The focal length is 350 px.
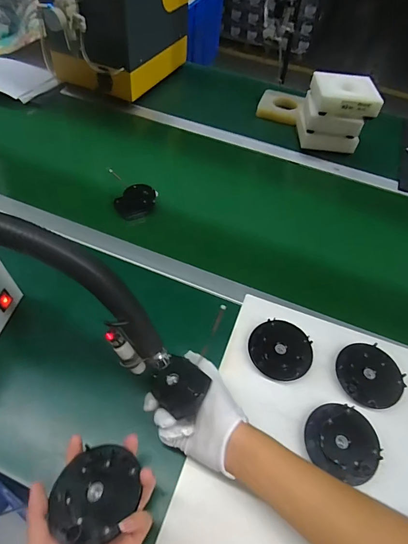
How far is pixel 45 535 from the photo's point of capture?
333 mm

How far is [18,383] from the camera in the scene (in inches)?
20.01

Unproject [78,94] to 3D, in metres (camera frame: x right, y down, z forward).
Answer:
(-0.339, -0.478, 0.946)

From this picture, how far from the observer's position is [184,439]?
0.41 metres

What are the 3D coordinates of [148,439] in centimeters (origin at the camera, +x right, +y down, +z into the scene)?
(-7.6, 22.9, 48.2)

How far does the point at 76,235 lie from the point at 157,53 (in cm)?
60.7

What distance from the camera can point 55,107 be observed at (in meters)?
0.95

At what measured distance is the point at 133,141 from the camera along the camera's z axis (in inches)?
38.75

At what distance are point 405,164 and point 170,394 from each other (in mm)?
803

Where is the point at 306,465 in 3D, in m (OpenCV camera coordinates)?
(0.108, 0.204, 0.372)

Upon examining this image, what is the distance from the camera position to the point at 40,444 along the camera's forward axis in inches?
18.46

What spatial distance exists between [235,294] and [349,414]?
244 mm

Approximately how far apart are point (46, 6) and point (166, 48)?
0.31 meters

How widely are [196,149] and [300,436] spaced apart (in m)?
0.77

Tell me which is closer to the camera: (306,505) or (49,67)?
(306,505)

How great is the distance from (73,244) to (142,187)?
0.18 meters

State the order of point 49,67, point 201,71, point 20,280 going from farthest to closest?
point 201,71
point 49,67
point 20,280

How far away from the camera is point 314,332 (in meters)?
0.55

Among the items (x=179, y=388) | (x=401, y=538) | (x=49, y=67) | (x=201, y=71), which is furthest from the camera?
(x=201, y=71)

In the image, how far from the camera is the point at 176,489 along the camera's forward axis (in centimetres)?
42.5

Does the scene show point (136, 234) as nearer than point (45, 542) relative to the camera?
No

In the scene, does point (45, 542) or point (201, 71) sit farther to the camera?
point (201, 71)

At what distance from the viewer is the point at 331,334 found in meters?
0.55
